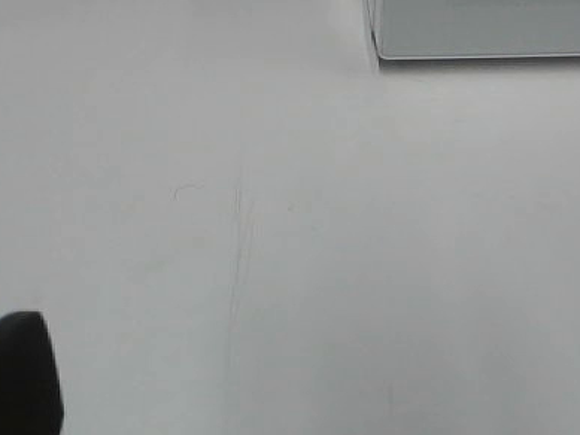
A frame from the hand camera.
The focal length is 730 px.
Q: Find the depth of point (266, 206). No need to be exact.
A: 46 cm.
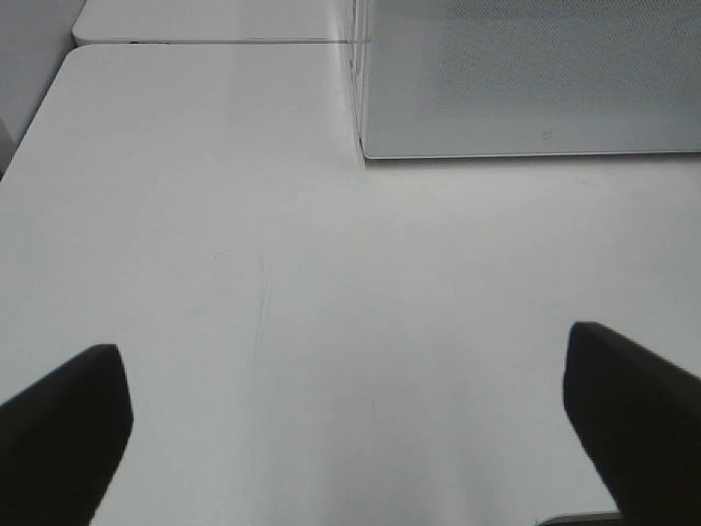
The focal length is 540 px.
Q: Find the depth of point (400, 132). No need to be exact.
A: 52 cm.
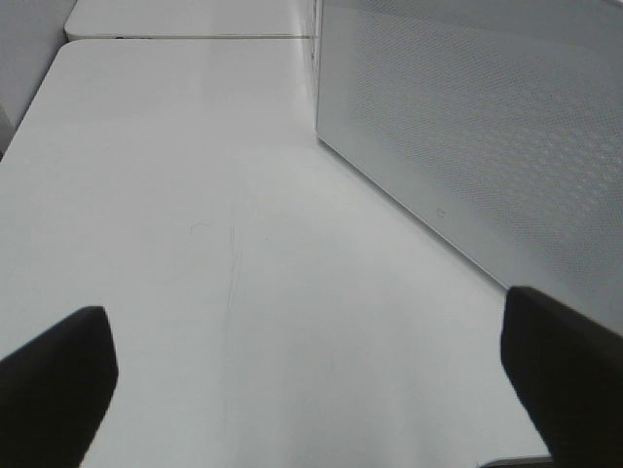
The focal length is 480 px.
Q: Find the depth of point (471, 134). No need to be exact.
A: 37 cm.
